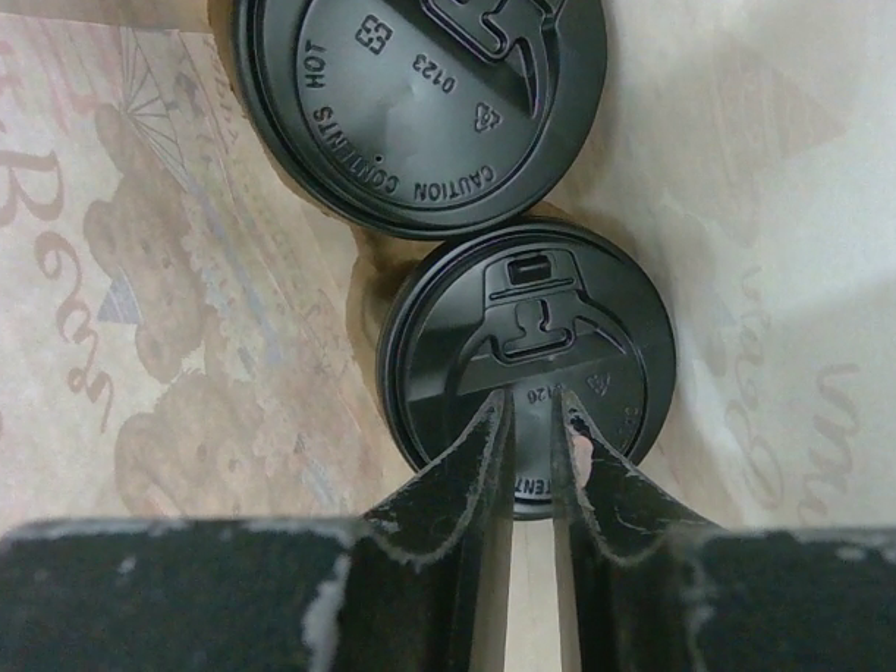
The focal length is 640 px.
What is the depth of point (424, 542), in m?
0.068
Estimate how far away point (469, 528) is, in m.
0.072
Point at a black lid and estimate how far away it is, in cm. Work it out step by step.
Location: (527, 311)
Edge pixels: (398, 299), (660, 424)
Apparent size = √((660 − 398)² + (424 − 299)²) = 290 px
True size ≈ 8.9 cm
Distance from the camera = focal length × true size / apparent size = 640 × 8.9 / 290 = 19.6 cm
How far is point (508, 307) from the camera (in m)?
0.178
